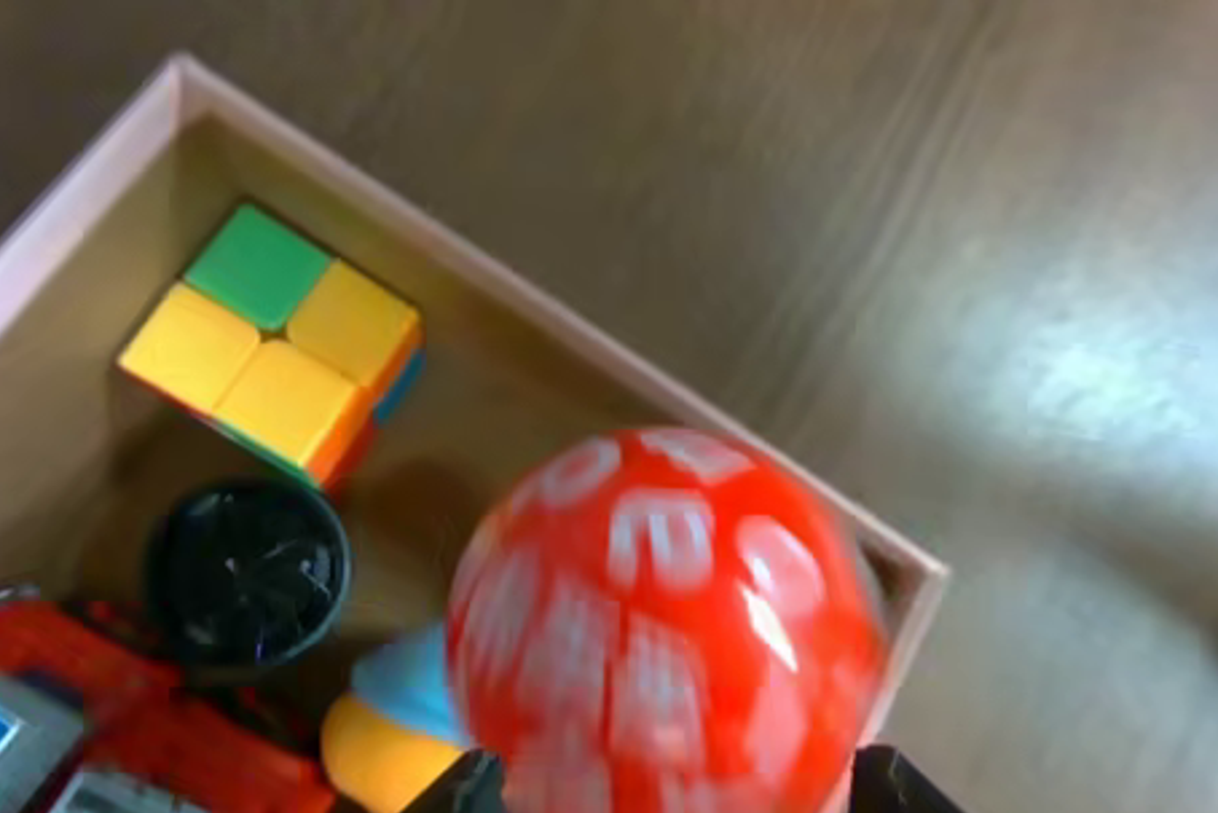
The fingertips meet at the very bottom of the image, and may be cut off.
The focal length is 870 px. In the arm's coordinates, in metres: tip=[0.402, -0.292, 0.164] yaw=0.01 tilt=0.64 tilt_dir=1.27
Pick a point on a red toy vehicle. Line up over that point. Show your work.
Red toy vehicle: pixel (44, 766)
Spot straight below the gripper: (552, 681)
Gap right in the picture ≈ -0.104 m
Gap up in the picture ≈ -0.010 m
Picture right, in the arm's axes = (cos(yaw), sin(yaw)) = (cos(0.01), sin(0.01)) = (1.000, 0.010)
Picture up, in the arm's axes = (-sin(yaw), cos(yaw)) = (-0.010, 1.000)
Move = gap right * picture right + gap up * picture up = -0.104 * (1.000, 0.010) + (-0.010) * (-0.010, 1.000) = (-0.104, -0.011) m
New position = tip + move = (0.402, -0.292) + (-0.104, -0.011) = (0.298, -0.303) m
Length of the move = sqrt((-0.104)^2 + (-0.011)^2) = 0.105 m
Already lined up (within 0.02 m)? 0.105 >= 0.02, so no
